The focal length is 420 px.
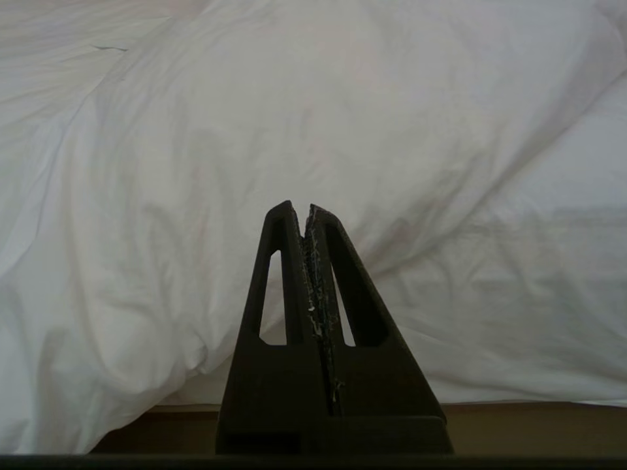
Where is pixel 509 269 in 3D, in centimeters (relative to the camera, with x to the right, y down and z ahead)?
(15.9, 2.9, 36.1)

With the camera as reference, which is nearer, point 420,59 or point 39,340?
point 39,340

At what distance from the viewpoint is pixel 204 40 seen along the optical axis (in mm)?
364

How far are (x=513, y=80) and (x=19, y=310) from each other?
1.311 ft

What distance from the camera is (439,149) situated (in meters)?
0.32

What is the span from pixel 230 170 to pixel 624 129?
0.36 metres

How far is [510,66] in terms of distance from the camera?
356 millimetres

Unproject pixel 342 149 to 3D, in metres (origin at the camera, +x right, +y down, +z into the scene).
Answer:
(0.020, -0.060, 0.302)

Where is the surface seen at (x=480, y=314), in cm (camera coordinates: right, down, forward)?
(14.1, 6.8, 37.2)

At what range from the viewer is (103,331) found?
258 mm

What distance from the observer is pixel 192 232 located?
11.00 inches

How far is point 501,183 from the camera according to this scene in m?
0.35

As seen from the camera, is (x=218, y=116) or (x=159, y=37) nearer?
(x=218, y=116)

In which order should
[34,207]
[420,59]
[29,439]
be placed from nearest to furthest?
[29,439] → [34,207] → [420,59]

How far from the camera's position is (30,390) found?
25.0 cm

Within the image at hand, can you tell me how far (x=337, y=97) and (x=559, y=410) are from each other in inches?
14.31

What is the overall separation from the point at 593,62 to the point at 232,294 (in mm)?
381

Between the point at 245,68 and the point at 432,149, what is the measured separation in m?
0.16

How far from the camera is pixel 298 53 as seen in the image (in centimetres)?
34.5

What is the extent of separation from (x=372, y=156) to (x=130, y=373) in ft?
0.72

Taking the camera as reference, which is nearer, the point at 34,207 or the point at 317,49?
the point at 34,207

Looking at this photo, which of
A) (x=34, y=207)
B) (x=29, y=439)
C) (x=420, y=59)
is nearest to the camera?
(x=29, y=439)

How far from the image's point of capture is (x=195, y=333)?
0.898 ft
